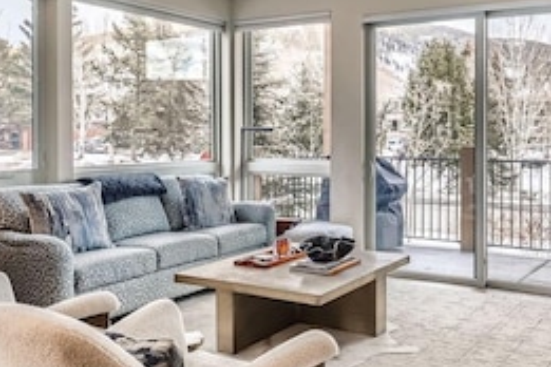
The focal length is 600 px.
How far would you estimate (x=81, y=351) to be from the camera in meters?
1.48

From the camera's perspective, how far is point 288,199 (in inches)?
242

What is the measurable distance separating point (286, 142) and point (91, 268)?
243cm

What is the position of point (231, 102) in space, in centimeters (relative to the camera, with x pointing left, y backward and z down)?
(39, -623, -83)

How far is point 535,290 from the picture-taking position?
4.47 metres

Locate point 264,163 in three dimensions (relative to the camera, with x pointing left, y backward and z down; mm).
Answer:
(58, -6162, -213)

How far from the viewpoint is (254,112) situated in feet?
20.4

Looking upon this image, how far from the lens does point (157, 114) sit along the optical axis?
575 cm

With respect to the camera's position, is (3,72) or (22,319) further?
(3,72)

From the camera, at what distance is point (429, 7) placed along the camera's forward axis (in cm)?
479

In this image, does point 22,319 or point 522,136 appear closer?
point 22,319

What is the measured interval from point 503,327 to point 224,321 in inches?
68.6

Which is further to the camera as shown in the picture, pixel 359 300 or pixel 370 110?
pixel 370 110

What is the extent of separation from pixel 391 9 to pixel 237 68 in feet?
5.97

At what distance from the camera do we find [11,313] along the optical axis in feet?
5.15

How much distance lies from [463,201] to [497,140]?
627mm

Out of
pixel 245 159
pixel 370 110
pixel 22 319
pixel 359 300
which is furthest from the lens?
pixel 245 159

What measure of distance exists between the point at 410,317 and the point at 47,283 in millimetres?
2206

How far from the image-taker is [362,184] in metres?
5.35

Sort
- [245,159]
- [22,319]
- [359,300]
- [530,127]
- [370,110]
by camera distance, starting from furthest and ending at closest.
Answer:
[245,159] → [370,110] → [530,127] → [359,300] → [22,319]

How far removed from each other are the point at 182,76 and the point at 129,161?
3.12 ft

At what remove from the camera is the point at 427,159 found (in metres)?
5.13

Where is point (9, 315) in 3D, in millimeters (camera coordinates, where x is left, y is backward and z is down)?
(571, -1574, 290)
